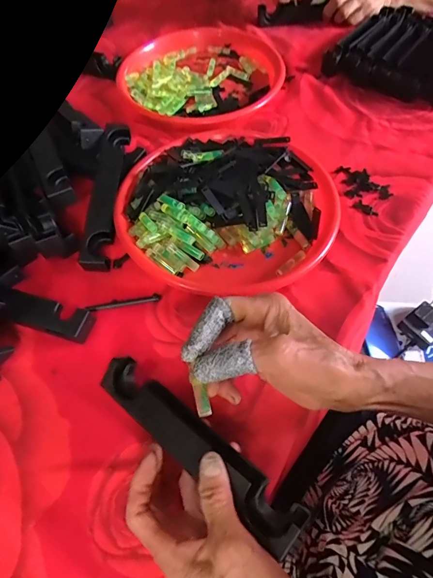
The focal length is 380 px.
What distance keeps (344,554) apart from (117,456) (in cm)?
19.6

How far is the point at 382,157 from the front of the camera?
1.658 ft

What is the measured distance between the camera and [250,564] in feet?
0.761

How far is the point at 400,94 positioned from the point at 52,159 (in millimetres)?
499

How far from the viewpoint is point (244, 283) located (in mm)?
398

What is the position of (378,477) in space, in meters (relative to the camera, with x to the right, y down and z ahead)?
(0.139, 0.162, 0.330)

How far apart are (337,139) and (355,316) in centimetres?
27.7

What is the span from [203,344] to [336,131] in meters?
0.409

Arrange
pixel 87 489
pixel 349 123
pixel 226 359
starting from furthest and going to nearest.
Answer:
pixel 349 123 > pixel 87 489 > pixel 226 359

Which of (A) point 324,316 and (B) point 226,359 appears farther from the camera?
(A) point 324,316

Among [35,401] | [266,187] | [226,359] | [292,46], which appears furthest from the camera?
[292,46]

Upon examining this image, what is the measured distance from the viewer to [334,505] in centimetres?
33.6

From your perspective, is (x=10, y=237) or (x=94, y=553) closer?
(x=94, y=553)

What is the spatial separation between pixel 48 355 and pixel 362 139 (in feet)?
1.566

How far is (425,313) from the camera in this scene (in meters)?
0.793

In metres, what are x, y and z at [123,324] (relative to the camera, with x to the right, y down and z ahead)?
(-0.097, 0.037, 0.400)

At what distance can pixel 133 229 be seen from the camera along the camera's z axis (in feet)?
1.404

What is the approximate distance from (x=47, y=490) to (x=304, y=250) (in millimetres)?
340

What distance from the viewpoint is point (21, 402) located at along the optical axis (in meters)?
0.365

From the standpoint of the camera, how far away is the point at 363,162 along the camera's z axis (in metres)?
0.503

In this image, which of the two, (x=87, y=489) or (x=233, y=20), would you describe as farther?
(x=233, y=20)

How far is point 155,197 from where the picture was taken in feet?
1.449

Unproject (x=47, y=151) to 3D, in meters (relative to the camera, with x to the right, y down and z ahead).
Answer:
(-0.211, -0.172, 0.478)
